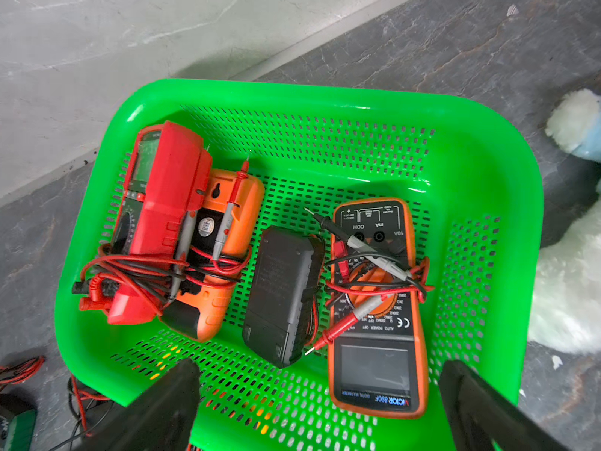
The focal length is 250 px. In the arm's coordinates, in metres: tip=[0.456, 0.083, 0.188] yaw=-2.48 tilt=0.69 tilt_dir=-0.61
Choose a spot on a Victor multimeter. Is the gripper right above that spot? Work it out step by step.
Victor multimeter: at (376, 312)
Spot straight below the gripper: (361, 320)
Error right in the image ≈ 0.011 m
Error up in the image ≈ 0.006 m
Image right, in the arm's axes = (cos(yaw), sin(yaw)) = (cos(-2.48), sin(-2.48)) = (-0.789, -0.614)
Image up, in the arm's axes = (-sin(yaw), cos(yaw)) = (0.614, -0.789)
Move = error right * image right + error up * image up = 0.011 * (-0.789, -0.614) + 0.006 * (0.614, -0.789) = (-0.005, -0.011) m
New position = tip + move = (0.456, 0.083) + (-0.005, -0.011) = (0.451, 0.072) m
Length of the move = sqrt((-0.005)^2 + (-0.011)^2) = 0.012 m
Lined up (within 0.02 m)? 0.012 < 0.02, so yes
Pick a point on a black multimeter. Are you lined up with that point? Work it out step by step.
Black multimeter: at (286, 293)
Spot straight below the gripper: (361, 320)
Error right in the image ≈ -0.070 m
Error up in the image ≈ 0.019 m
Image right, in the arm's axes = (cos(yaw), sin(yaw)) = (cos(-2.48), sin(-2.48)) = (-0.789, -0.614)
Image up, in the arm's axes = (-sin(yaw), cos(yaw)) = (0.614, -0.789)
Move = error right * image right + error up * image up = -0.070 * (-0.789, -0.614) + 0.019 * (0.614, -0.789) = (0.067, 0.028) m
New position = tip + move = (0.456, 0.083) + (0.067, 0.028) = (0.523, 0.111) m
Length of the move = sqrt(0.067^2 + 0.028^2) = 0.073 m
Lined up (within 0.02 m)? 0.073 >= 0.02, so no
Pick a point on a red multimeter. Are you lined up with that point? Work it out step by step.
Red multimeter: at (165, 188)
Spot straight below the gripper: (361, 320)
Error right in the image ≈ -0.163 m
Error up in the image ≈ 0.103 m
Image right, in the arm's axes = (cos(yaw), sin(yaw)) = (cos(-2.48), sin(-2.48)) = (-0.789, -0.614)
Image up, in the arm's axes = (-sin(yaw), cos(yaw)) = (0.614, -0.789)
Move = error right * image right + error up * image up = -0.163 * (-0.789, -0.614) + 0.103 * (0.614, -0.789) = (0.192, 0.019) m
New position = tip + move = (0.456, 0.083) + (0.192, 0.019) = (0.648, 0.102) m
Length of the move = sqrt(0.192^2 + 0.019^2) = 0.193 m
Lined up (within 0.02 m)? 0.193 >= 0.02, so no
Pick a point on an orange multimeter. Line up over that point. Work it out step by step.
Orange multimeter: at (235, 203)
Spot straight below the gripper: (361, 320)
Error right in the image ≈ -0.127 m
Error up in the image ≈ 0.101 m
Image right, in the arm's axes = (cos(yaw), sin(yaw)) = (cos(-2.48), sin(-2.48)) = (-0.789, -0.614)
Image up, in the arm's axes = (-sin(yaw), cos(yaw)) = (0.614, -0.789)
Move = error right * image right + error up * image up = -0.127 * (-0.789, -0.614) + 0.101 * (0.614, -0.789) = (0.162, -0.002) m
New position = tip + move = (0.456, 0.083) + (0.162, -0.002) = (0.618, 0.081) m
Length of the move = sqrt(0.162^2 + (-0.002)^2) = 0.162 m
Lined up before the move (within 0.02 m)? 0.162 >= 0.02, so no
